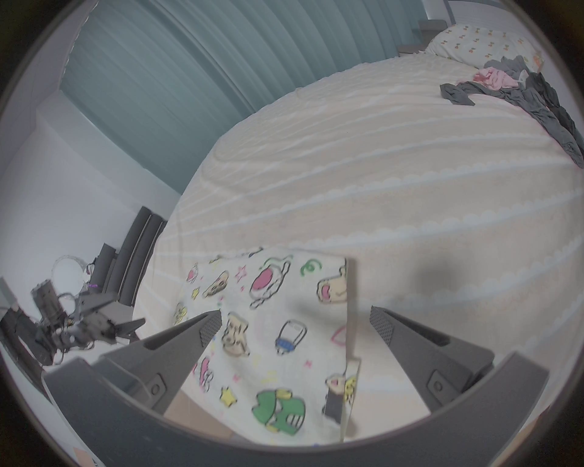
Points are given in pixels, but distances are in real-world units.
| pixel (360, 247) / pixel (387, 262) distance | 3.5cm |
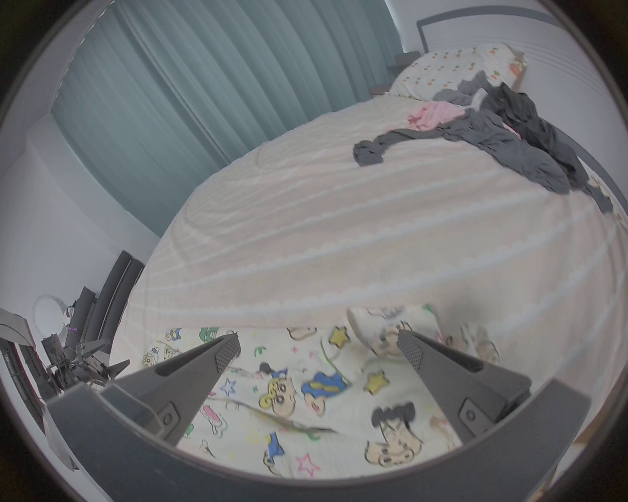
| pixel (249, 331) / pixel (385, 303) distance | 18.9cm |
